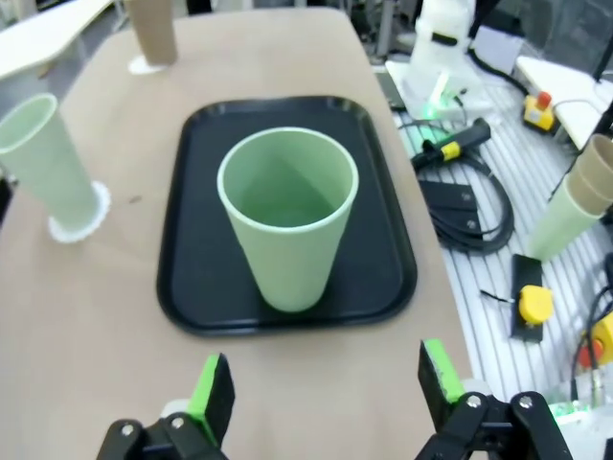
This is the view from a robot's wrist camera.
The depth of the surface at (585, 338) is 42.6 cm.
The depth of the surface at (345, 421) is 27.5 cm.
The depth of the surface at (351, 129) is 46.4 cm.
